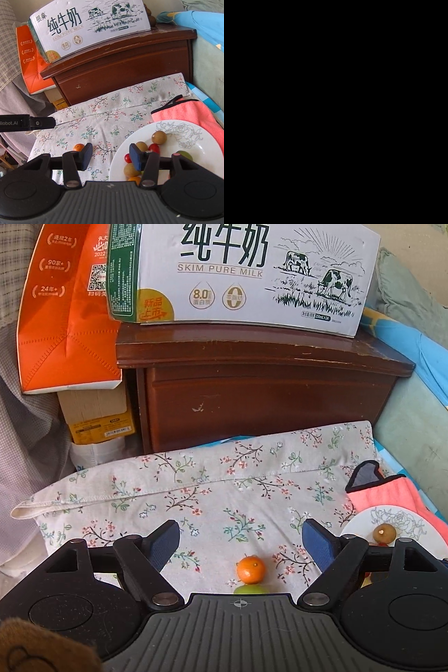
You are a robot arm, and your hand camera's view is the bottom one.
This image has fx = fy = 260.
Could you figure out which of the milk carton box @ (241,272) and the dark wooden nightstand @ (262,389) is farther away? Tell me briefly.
The dark wooden nightstand, I'd say.
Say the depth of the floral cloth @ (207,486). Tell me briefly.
Its depth is about 33.7 centimetres.
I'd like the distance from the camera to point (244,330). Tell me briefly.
The depth is 29.7 centimetres.
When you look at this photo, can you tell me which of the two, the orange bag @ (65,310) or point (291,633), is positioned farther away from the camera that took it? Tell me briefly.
The orange bag @ (65,310) is the more distant one.
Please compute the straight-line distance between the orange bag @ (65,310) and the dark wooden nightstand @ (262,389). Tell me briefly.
Estimated: 32.1 centimetres.
